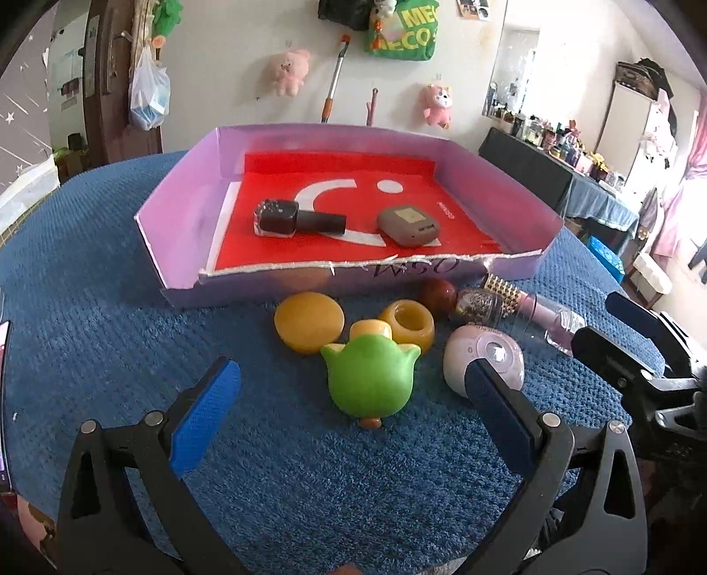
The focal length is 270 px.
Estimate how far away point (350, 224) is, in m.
0.249
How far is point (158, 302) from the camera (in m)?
0.154
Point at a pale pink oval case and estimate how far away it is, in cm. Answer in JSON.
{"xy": [463, 354], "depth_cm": 13.4}
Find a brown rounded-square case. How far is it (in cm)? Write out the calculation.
Position in the image: (409, 224)
Edge pixels: (385, 209), (431, 243)
Size in pixels = √((431 − 385)² + (243 − 209)²) = 57 px
Real size ≈ 5.2 cm
Depth = focal length × real size / size in pixels = 270 × 5.2 / 57 = 24.6 cm
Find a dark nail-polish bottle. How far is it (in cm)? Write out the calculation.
Position in the image: (296, 218)
Edge pixels: (254, 215), (345, 224)
Size in pixels = √((345 − 254)² + (224 − 215)²) = 91 px
Real size ≈ 7.6 cm
Depth = focal length × real size / size in pixels = 270 × 7.6 / 91 = 22.5 cm
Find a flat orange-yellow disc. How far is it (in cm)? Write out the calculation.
Position in the image: (308, 322)
Edge pixels: (280, 338), (338, 303)
Size in pixels = √((338 − 280)² + (338 − 303)²) = 68 px
Real size ≈ 3.8 cm
Depth = focal length × real size / size in pixels = 270 × 3.8 / 68 = 15.1 cm
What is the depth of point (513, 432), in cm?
6.4
